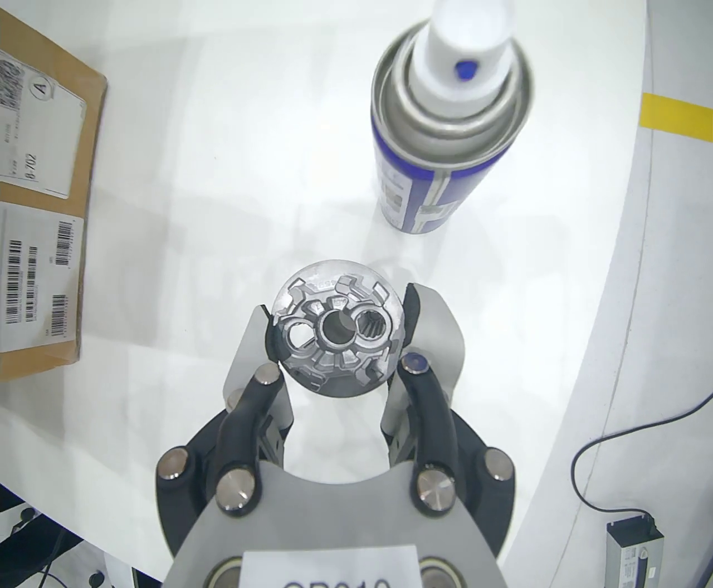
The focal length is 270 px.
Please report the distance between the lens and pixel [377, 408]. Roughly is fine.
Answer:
19 cm
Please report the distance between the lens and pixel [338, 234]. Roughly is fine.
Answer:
18 cm
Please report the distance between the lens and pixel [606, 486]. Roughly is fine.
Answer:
65 cm
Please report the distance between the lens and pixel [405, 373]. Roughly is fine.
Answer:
8 cm
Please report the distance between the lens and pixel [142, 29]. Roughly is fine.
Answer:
19 cm
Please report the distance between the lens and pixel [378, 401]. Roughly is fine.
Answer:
19 cm
